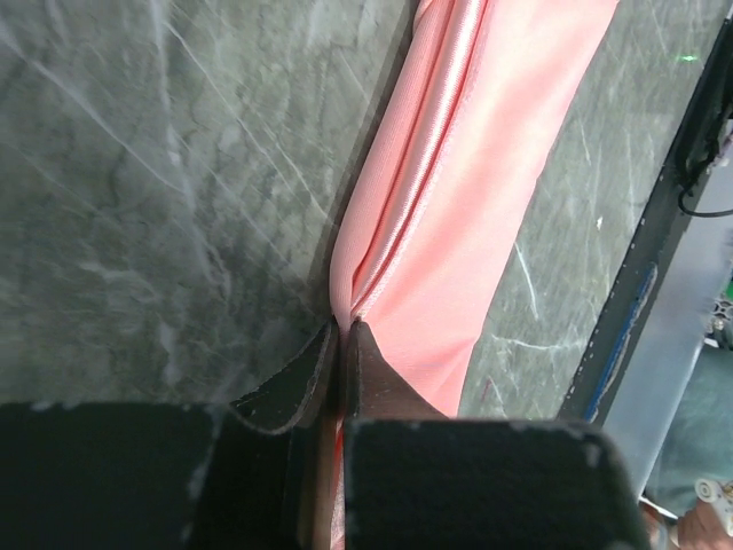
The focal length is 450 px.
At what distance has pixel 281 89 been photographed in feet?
0.387

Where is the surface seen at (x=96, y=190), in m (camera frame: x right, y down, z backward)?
(-0.058, -0.019, -0.096)

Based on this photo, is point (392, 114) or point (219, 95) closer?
point (219, 95)

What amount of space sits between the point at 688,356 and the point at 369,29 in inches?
29.47

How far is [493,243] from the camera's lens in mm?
191

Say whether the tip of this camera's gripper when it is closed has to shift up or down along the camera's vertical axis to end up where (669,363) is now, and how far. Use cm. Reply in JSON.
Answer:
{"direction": "down", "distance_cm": 9.4}

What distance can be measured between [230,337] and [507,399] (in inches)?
7.74

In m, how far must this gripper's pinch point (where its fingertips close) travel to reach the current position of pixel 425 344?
0.044

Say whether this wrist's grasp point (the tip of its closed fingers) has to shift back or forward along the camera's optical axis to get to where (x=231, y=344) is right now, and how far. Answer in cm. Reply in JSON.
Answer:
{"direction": "back", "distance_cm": 1.9}

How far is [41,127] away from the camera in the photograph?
8.7 centimetres

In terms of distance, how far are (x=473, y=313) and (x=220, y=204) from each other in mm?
121

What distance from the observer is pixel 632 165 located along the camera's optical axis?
30.1cm

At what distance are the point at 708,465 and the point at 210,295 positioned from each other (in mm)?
1007

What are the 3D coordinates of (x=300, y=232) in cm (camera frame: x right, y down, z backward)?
(-1.9, -1.4, -13.5)

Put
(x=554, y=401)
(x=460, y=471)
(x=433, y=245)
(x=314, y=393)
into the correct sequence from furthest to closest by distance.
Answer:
(x=554, y=401) > (x=433, y=245) > (x=314, y=393) > (x=460, y=471)

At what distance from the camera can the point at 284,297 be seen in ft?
0.452

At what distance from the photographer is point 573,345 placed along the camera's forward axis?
321mm

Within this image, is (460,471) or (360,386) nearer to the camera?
(460,471)

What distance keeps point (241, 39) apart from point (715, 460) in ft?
3.369

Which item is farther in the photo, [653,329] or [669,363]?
[669,363]

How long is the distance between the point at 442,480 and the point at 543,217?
228 mm

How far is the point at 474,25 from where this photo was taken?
143 millimetres

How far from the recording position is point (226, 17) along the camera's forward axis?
104 mm

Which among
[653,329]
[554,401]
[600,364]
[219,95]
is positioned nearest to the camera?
[219,95]

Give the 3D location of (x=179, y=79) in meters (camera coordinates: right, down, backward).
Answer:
(-0.042, -0.045, -0.101)

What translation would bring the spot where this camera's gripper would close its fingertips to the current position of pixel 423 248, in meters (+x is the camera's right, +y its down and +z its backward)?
(0.027, -0.028, -0.013)

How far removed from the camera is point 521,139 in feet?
0.595
